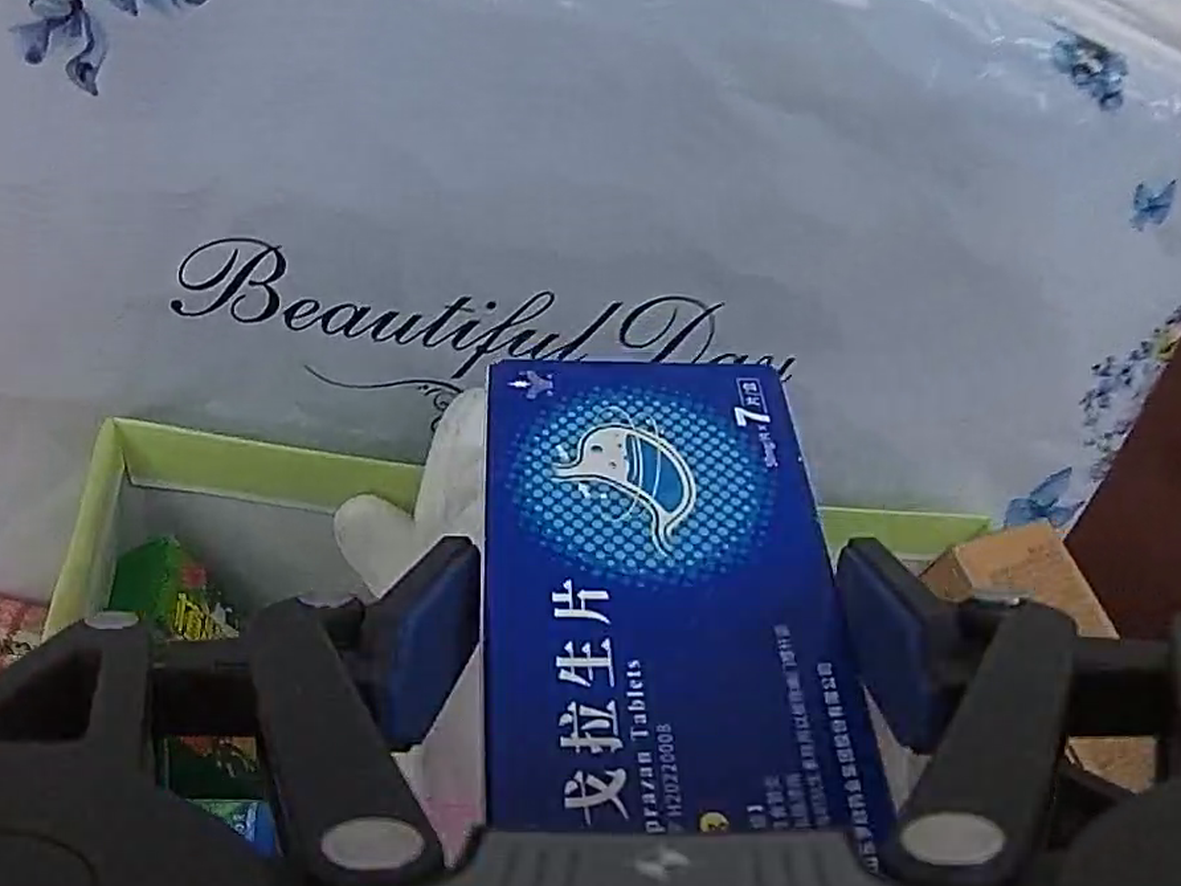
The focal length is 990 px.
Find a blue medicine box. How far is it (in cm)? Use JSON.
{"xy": [671, 680], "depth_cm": 12.6}
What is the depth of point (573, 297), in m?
0.256
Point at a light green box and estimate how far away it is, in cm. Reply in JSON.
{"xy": [252, 506], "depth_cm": 25.1}
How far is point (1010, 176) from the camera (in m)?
0.267
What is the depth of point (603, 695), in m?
0.123
